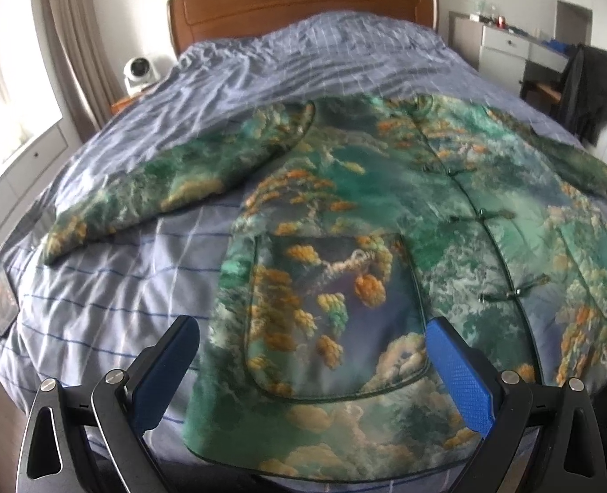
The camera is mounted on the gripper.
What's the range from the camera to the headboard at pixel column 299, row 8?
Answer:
It's roughly 50.3 inches from the lens.
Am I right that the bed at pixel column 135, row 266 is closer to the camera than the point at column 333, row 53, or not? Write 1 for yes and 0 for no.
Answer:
1
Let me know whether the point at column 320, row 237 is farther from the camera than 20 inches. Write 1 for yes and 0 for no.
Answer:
0
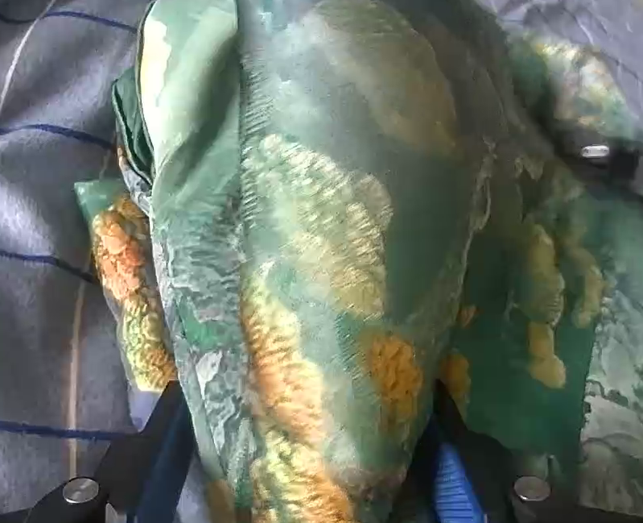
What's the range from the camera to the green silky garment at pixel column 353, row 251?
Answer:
It's roughly 3.3 inches from the lens.
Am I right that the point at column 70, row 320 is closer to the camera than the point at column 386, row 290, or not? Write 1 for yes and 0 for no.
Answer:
0
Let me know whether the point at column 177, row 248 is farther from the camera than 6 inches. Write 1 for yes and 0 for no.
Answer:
0
